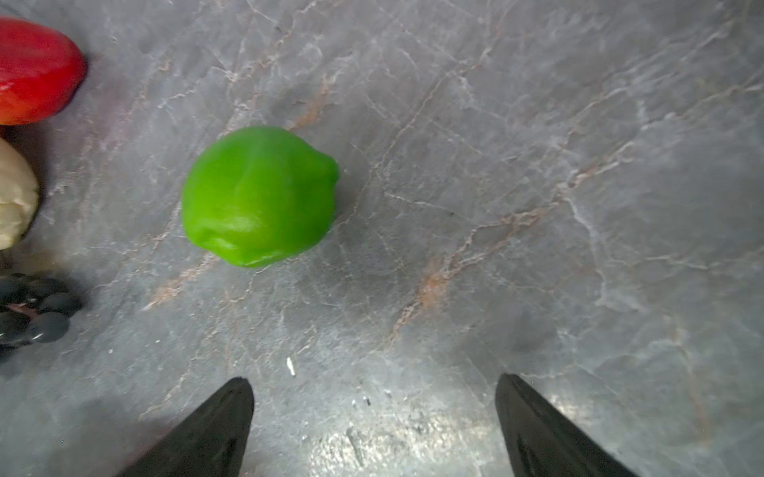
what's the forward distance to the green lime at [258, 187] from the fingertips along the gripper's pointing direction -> 29 mm
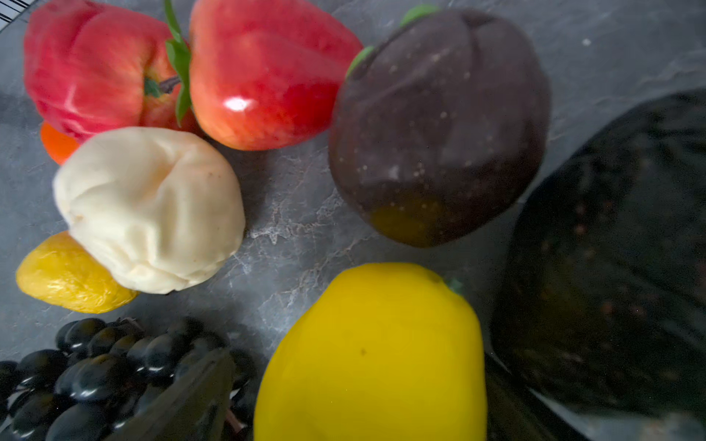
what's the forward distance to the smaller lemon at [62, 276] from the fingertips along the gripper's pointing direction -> 36 mm
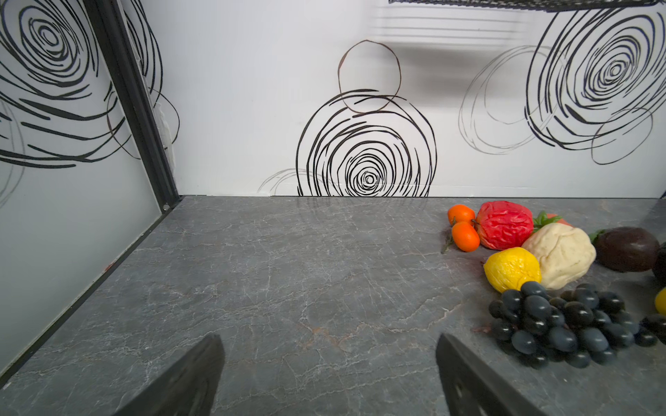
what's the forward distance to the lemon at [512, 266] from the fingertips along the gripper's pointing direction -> 151 mm
